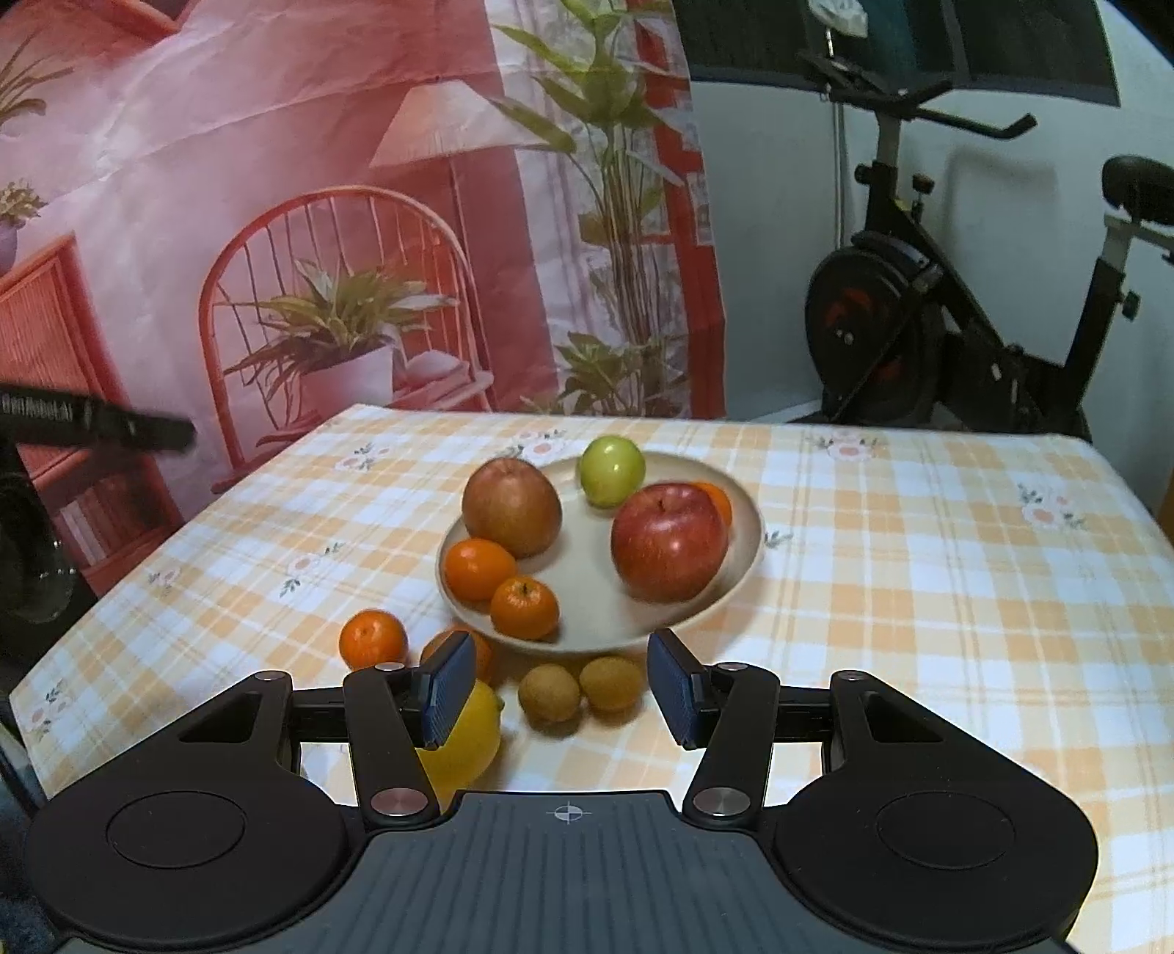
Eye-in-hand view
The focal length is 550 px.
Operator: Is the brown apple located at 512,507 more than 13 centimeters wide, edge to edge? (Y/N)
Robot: N
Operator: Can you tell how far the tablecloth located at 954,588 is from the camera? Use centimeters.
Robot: 25.3 centimeters
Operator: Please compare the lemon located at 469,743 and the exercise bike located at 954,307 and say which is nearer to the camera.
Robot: The lemon
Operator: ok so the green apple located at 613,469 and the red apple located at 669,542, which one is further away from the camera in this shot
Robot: The green apple
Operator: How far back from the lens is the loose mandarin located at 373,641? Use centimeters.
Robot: 27.0 centimeters
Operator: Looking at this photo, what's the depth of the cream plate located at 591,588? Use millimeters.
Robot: 316 millimeters
